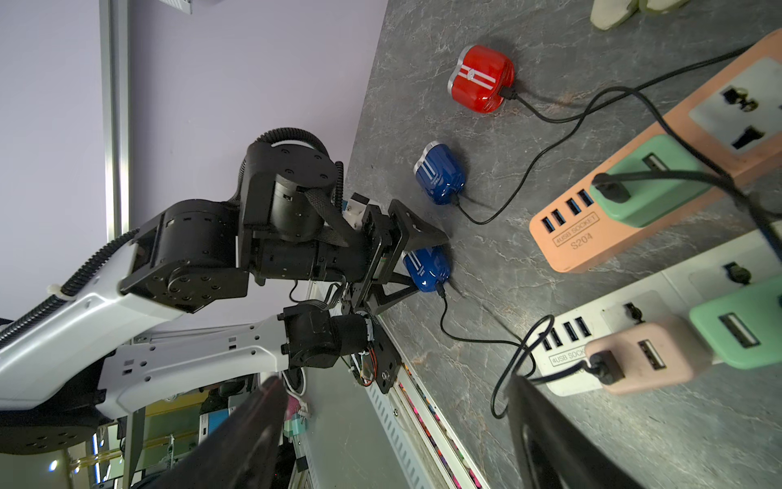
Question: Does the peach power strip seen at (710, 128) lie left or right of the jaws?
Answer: Right.

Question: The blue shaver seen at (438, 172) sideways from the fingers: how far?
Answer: Right by 5.1 cm.

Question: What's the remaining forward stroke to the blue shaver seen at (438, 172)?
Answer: 26.2 cm.

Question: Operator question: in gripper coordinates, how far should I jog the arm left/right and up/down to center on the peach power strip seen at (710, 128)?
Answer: Right by 17.4 cm and up by 7.1 cm.

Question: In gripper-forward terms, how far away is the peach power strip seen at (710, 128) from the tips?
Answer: 9.9 cm.

